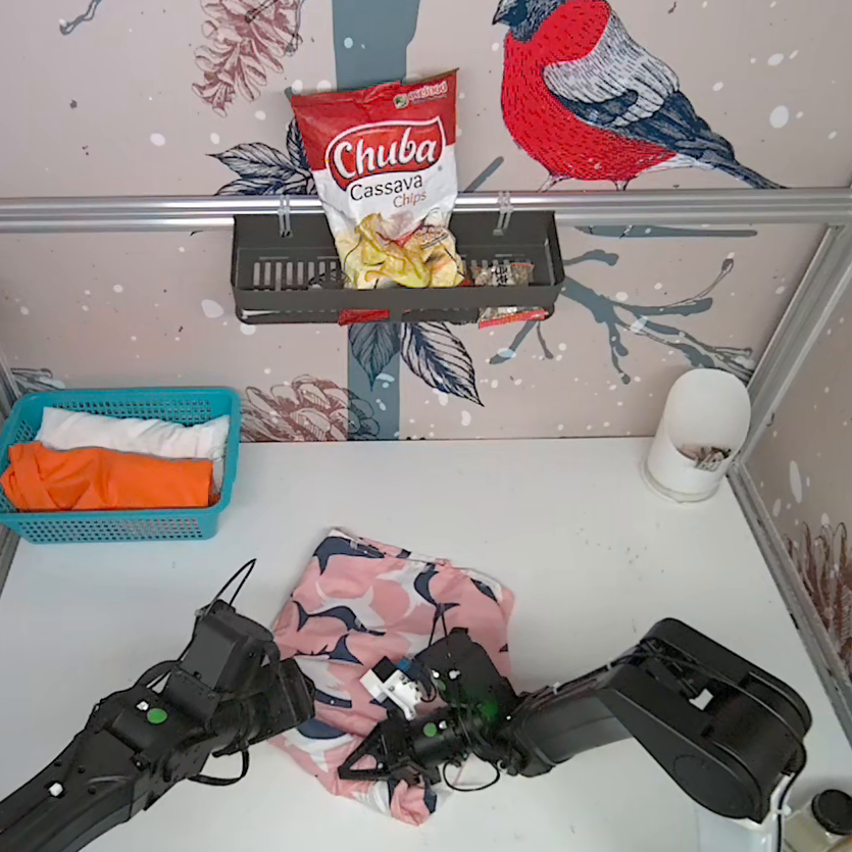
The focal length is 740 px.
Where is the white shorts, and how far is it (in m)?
(206, 442), 1.139 m
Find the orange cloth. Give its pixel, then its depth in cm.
(35, 475), 108.1 cm
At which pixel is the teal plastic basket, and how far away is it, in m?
(132, 464), 1.118 m
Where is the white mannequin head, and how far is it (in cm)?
(707, 409), 112.1 cm
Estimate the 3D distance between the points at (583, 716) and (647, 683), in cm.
9.8
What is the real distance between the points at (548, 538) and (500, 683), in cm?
37.7
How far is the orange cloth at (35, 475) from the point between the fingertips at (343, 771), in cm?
61.0
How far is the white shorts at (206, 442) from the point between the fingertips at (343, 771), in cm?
53.2
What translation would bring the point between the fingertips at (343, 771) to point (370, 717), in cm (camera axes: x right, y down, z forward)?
3.4, -5.1, 4.4
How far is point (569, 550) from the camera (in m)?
1.097
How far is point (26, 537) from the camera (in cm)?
109.7
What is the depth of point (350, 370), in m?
1.197
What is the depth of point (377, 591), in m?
1.056
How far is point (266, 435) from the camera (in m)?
1.268
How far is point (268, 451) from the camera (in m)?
1.247
